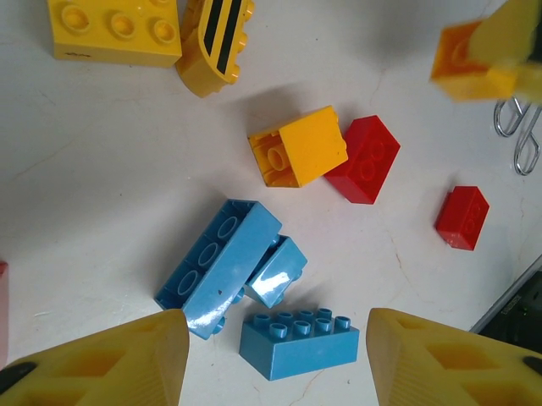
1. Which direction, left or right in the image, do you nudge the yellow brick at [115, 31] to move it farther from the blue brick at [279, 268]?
left
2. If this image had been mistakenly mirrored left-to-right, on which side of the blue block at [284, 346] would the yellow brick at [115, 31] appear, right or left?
right
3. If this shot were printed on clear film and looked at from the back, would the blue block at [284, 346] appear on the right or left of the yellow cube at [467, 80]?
right
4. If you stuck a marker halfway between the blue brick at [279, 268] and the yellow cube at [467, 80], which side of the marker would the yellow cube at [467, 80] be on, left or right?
right
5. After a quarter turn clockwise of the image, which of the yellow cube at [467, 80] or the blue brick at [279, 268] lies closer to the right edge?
the yellow cube
